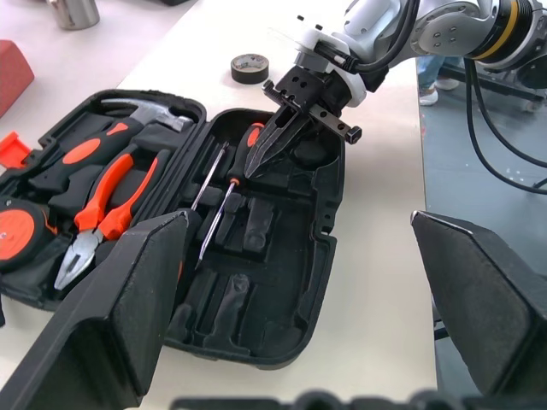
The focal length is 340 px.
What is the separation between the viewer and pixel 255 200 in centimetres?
29.2

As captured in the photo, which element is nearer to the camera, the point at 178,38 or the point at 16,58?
the point at 16,58

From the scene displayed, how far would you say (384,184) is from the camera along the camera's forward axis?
34.0 cm

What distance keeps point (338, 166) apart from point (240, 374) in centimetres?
19.4

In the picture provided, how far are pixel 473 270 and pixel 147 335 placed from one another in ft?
0.23

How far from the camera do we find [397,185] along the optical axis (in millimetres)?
340

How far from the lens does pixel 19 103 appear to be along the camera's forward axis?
1.365ft

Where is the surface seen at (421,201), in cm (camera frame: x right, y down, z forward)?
(14.5, -0.6, 32.6)

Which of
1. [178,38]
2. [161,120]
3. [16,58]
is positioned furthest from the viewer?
[178,38]

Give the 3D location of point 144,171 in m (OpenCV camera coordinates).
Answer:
(-0.118, -0.034, 0.316)

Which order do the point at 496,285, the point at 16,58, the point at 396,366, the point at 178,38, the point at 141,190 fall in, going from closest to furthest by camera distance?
the point at 496,285 → the point at 396,366 → the point at 141,190 → the point at 16,58 → the point at 178,38

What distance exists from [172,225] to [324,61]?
0.769 feet

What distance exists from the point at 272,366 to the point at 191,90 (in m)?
0.36

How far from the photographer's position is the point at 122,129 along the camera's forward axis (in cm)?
34.0

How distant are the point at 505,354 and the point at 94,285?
79 millimetres

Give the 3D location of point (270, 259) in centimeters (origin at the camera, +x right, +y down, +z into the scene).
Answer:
(-0.1, 4.2, 27.5)

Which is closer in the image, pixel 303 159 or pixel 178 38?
pixel 303 159

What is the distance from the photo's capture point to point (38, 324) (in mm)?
246

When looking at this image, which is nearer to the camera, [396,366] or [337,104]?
[396,366]

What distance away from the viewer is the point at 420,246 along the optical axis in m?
0.10

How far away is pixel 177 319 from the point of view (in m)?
0.23

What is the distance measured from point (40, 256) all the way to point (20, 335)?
2.22 inches

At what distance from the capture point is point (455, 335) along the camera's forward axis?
0.261ft
